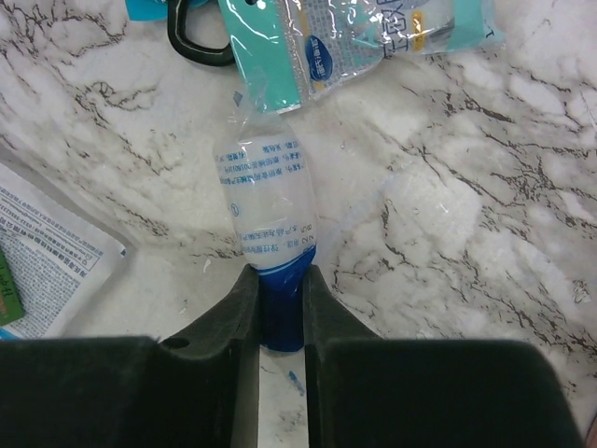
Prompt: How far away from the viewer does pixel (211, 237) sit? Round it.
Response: about 6 in

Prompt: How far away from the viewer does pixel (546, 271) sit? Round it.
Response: about 6 in

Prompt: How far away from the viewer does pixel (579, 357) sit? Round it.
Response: about 6 in

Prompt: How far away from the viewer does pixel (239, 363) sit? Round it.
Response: about 3 in

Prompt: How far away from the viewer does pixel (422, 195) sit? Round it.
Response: about 6 in

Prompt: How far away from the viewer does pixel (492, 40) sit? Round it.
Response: about 5 in

